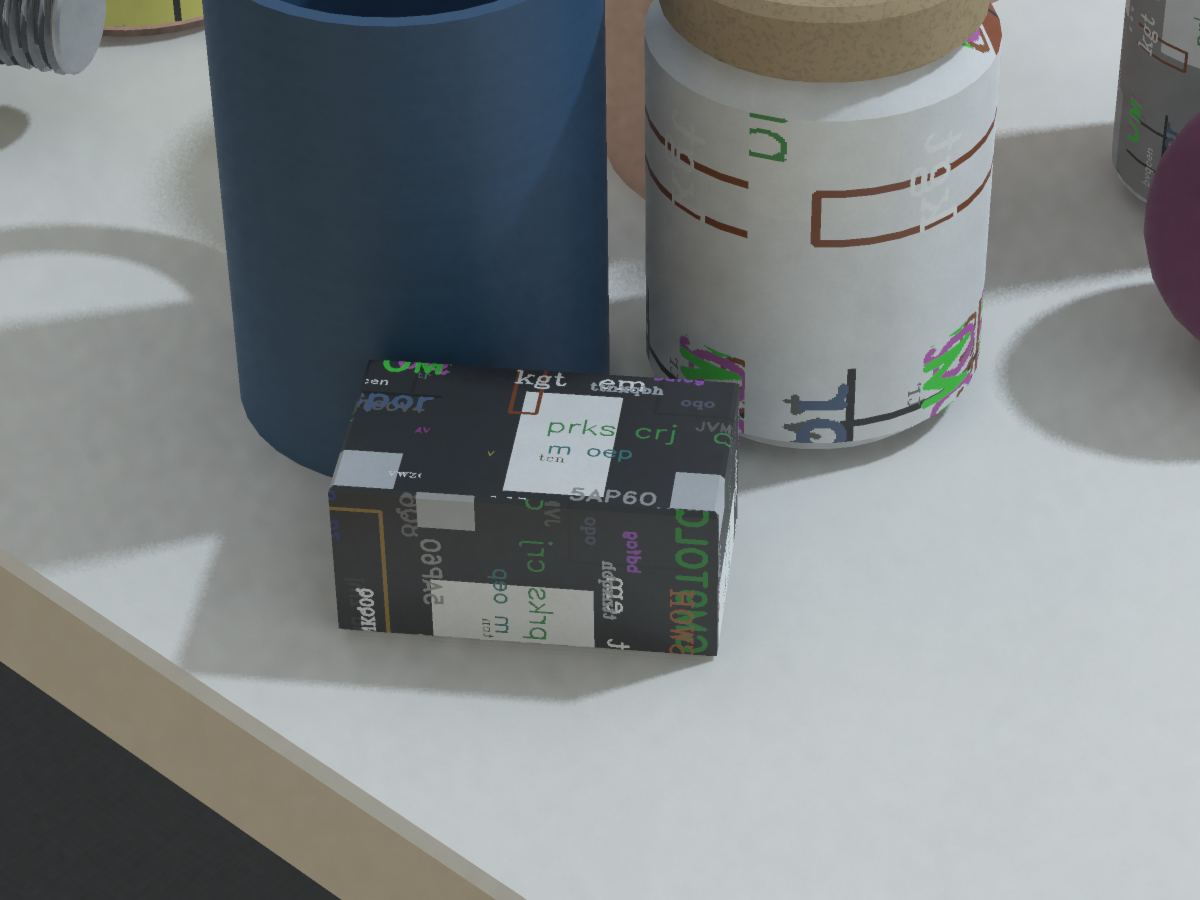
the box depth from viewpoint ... 22.0 inches
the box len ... 2.9 inches
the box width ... 1.9 inches
